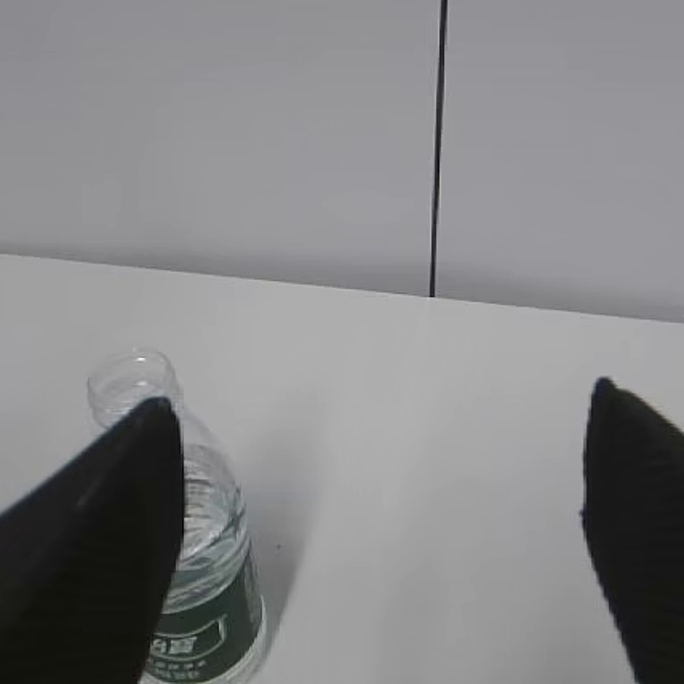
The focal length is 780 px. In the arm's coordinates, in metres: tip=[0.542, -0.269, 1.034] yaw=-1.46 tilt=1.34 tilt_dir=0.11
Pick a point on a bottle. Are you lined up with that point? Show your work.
Bottle: pixel (205, 558)
Where the gripper would land if lowered straight down: below the picture
Offset right in the picture: about -0.066 m
Offset up in the picture: about 0.094 m
Picture right, in the arm's axes = (cos(yaw), sin(yaw)) = (cos(-1.46), sin(-1.46)) = (0.111, -0.994)
Picture up, in the arm's axes = (-sin(yaw), cos(yaw)) = (0.994, 0.111)
Move = offset right * picture right + offset up * picture up = -0.066 * (0.111, -0.994) + 0.094 * (0.994, 0.111) = (0.086, 0.076) m
Target = tip + move = (0.542, -0.269) + (0.086, 0.076) = (0.628, -0.193) m
Length of the move = sqrt(0.086^2 + 0.076^2) = 0.115 m
Lined up (within 0.02 m)? 0.115 >= 0.02, so no
